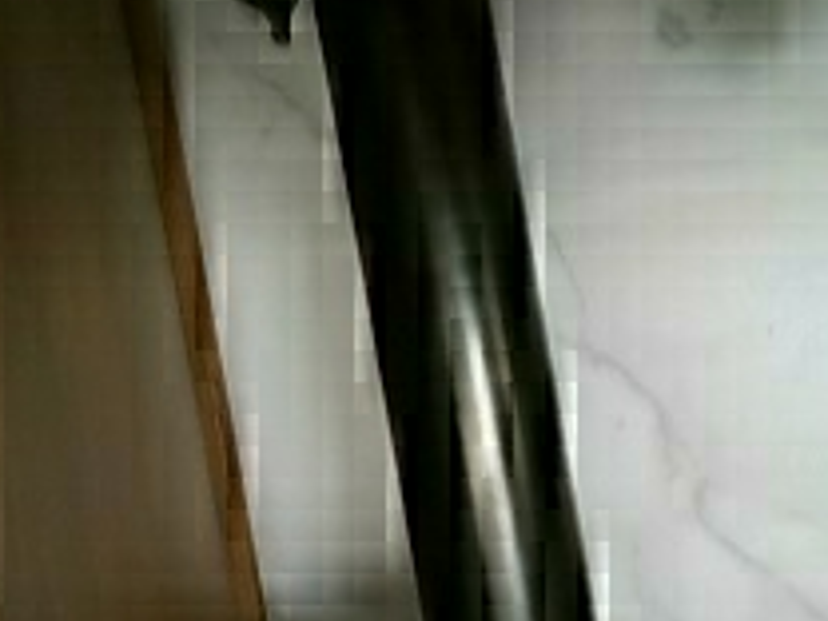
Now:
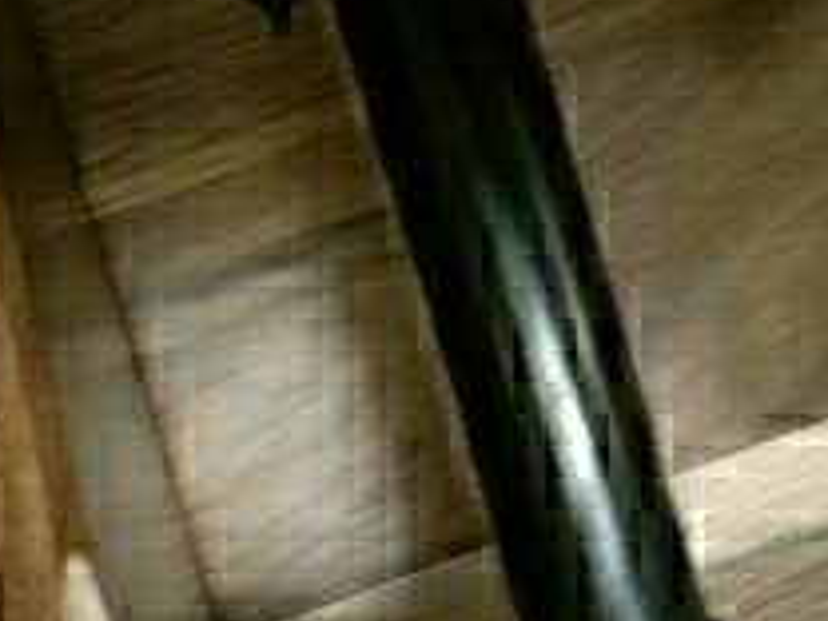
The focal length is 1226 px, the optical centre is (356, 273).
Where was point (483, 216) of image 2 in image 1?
moved
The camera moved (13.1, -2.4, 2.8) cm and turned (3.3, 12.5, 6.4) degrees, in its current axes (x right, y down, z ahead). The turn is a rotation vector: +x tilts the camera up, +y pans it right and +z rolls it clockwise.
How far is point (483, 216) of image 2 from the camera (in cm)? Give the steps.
Same point in image 1: it moved, so can't triangulate
Depth by eye ≈ 14.0 cm
